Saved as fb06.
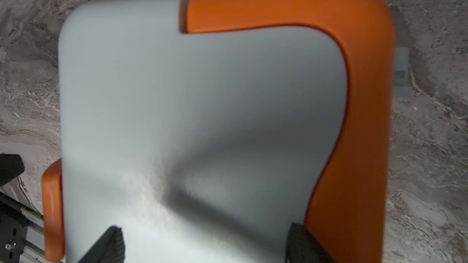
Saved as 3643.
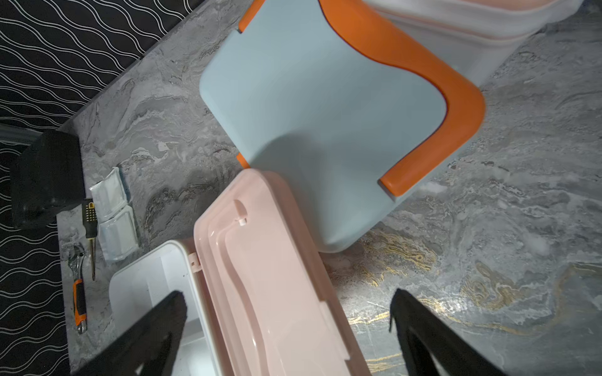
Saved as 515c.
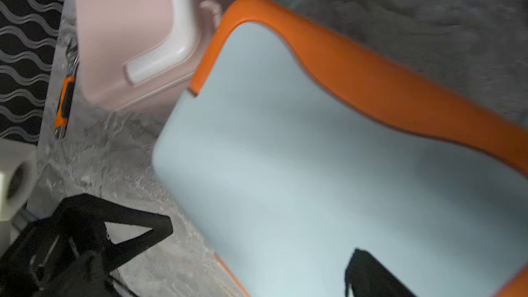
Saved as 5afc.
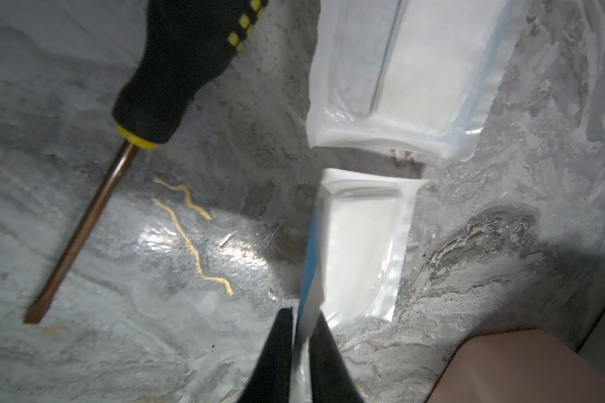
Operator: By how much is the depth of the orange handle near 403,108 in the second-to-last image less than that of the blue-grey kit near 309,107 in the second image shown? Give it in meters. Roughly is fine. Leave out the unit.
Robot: 0.03
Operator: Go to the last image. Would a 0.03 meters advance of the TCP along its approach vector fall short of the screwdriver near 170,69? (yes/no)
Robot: no
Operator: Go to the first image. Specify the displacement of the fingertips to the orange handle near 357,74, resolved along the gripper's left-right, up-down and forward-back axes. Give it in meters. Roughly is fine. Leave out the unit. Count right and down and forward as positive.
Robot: 0.05, -0.06, 0.02
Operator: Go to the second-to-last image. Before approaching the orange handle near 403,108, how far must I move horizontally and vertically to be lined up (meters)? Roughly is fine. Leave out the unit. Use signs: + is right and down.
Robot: 0.09, -0.02
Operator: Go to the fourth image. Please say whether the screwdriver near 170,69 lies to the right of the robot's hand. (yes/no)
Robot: no
